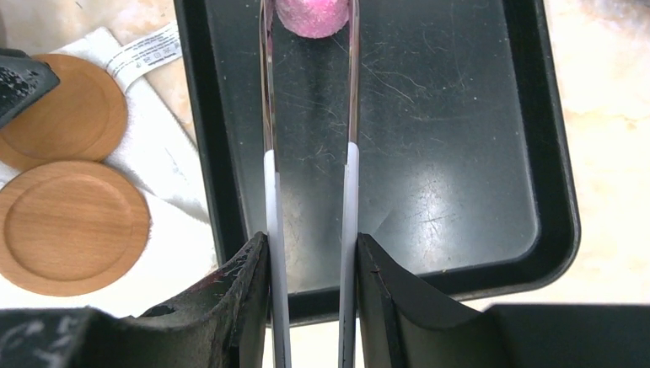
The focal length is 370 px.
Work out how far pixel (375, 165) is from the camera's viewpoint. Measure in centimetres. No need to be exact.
roughly 27 cm
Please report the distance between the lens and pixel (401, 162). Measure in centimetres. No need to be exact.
roughly 26 cm
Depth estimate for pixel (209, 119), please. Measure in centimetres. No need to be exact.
roughly 26 cm
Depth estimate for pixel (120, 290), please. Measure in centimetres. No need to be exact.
roughly 26 cm
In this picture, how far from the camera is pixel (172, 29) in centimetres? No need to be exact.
roughly 27 cm
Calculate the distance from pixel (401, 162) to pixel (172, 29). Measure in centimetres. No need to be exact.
roughly 20 cm
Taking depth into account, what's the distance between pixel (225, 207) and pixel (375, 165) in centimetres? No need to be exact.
roughly 11 cm
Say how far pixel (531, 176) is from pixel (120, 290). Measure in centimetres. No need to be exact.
roughly 30 cm
